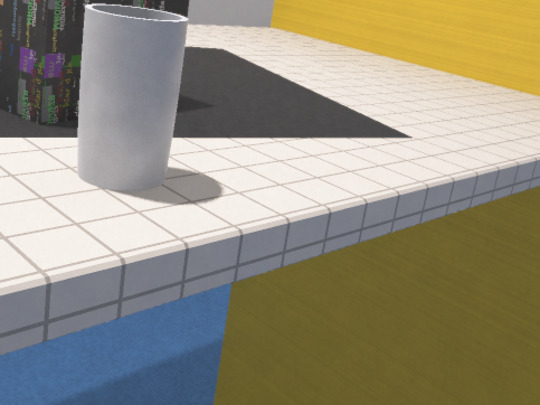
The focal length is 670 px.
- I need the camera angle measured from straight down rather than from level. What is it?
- 69 deg
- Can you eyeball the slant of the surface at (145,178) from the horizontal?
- 86 deg
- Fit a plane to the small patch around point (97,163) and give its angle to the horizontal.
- 87 deg
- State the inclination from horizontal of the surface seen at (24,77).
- 90 deg
